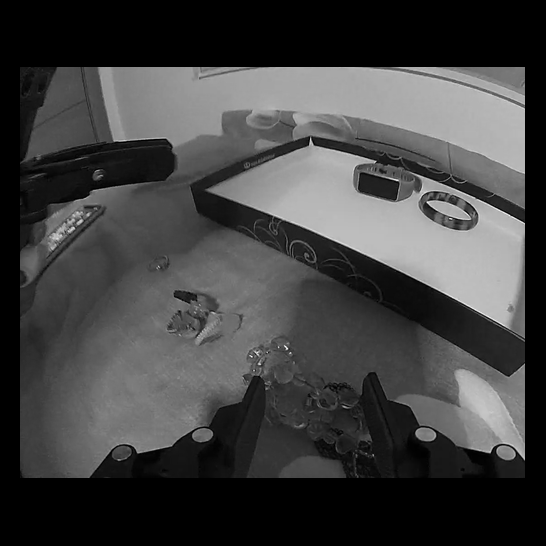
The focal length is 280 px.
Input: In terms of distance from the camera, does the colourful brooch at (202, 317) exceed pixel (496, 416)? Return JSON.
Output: {"estimate": true}
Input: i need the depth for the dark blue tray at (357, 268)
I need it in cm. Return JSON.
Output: {"estimate_cm": 15.8}
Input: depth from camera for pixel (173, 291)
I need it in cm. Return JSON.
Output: {"estimate_cm": 19.3}
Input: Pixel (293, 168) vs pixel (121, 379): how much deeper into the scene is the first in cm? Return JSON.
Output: {"estimate_cm": 18.3}
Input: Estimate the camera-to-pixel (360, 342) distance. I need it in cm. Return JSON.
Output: {"estimate_cm": 14.3}
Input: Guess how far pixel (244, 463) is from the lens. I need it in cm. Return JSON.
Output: {"estimate_cm": 7.2}
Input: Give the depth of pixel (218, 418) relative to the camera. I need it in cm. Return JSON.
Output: {"estimate_cm": 8.4}
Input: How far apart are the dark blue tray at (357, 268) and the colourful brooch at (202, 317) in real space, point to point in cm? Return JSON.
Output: {"estimate_cm": 9.7}
